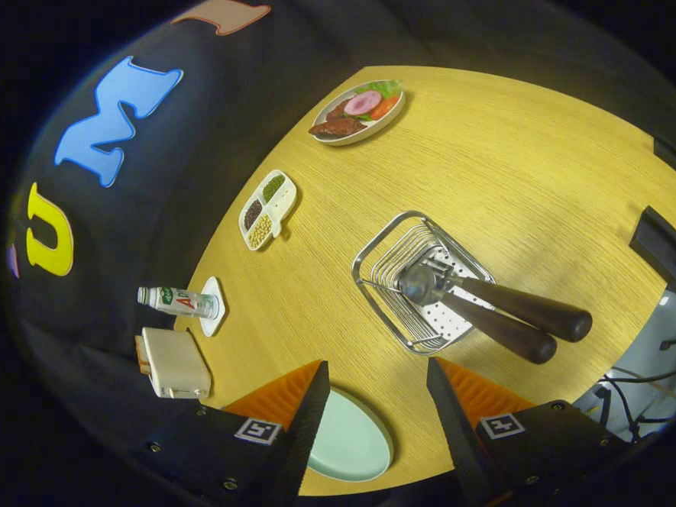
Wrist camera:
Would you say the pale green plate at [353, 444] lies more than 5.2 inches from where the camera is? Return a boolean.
True
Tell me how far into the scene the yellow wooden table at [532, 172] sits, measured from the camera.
Depth: 7.7 inches.
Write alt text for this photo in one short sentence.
A robot gripper reaches over a yellow wooden table holding a metal basket of utensils, dishes of food, a bottle and a toaster.
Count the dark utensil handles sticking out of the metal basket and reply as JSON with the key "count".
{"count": 2}
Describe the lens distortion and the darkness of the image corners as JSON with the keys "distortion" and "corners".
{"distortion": "strong fisheye curve", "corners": "dark"}
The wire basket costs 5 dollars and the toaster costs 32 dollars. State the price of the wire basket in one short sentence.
The wire basket costs 5 dollars.
